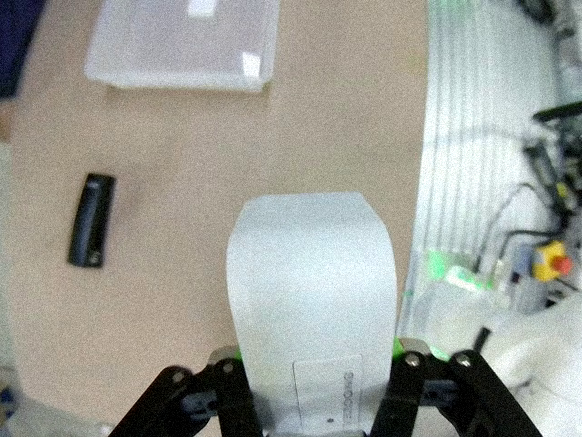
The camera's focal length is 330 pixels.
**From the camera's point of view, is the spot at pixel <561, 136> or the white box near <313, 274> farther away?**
the spot at pixel <561, 136>

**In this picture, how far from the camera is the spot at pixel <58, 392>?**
15.1 inches

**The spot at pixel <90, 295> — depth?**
15.2 inches

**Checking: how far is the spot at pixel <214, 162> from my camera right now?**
15.7 inches

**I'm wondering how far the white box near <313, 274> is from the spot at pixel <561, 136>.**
34.4 inches

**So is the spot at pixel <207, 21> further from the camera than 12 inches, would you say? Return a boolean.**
true

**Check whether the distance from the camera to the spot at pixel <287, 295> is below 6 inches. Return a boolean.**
true

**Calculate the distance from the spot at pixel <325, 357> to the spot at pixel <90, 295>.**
16.4 inches

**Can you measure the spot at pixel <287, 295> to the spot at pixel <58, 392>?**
21.4 inches

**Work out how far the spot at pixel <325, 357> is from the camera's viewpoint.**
3.6 inches

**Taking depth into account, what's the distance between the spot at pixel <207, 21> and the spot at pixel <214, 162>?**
7.7 inches

